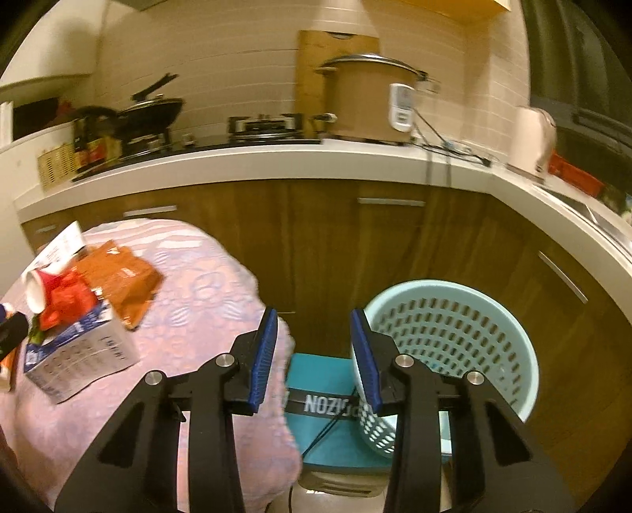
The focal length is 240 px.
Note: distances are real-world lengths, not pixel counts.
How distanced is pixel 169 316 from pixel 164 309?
12 mm

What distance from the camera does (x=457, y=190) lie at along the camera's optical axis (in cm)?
44.5

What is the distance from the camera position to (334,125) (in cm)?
55.4

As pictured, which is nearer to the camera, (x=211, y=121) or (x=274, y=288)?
(x=274, y=288)

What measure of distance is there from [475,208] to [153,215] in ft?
2.34

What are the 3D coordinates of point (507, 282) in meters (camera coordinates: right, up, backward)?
(0.419, -0.057, -0.407)

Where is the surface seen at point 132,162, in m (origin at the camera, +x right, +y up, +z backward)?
(-0.443, 0.229, -0.432)

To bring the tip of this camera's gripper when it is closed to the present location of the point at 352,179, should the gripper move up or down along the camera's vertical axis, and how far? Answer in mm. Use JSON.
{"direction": "up", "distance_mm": 177}

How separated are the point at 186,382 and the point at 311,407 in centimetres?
43.8

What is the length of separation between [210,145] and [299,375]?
1.735ft

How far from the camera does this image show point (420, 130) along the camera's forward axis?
2.907 ft

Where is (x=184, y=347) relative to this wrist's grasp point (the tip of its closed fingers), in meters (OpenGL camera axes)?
(-0.122, -0.047, -0.060)

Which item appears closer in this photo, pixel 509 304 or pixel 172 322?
pixel 172 322

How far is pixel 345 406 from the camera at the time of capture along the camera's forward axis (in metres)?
0.42

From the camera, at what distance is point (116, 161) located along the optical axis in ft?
1.72

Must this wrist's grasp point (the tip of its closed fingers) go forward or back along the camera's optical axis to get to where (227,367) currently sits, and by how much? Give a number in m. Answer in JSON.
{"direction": "back", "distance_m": 0.058}

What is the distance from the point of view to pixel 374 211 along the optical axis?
1.534ft

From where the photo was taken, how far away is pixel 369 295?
589 millimetres

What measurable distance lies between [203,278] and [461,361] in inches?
17.63

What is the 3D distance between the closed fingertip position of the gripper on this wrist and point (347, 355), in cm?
66.4

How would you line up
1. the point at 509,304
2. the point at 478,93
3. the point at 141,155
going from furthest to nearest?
the point at 478,93 → the point at 141,155 → the point at 509,304

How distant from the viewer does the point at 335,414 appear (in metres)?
0.41

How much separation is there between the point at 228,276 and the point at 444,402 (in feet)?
0.87

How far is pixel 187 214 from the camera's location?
0.43 meters

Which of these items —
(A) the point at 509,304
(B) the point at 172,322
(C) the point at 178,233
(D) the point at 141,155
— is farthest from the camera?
(D) the point at 141,155

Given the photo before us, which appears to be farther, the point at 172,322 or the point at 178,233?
the point at 178,233

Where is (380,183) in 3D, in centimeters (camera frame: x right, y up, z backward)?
(12.0, 13.7, -43.0)
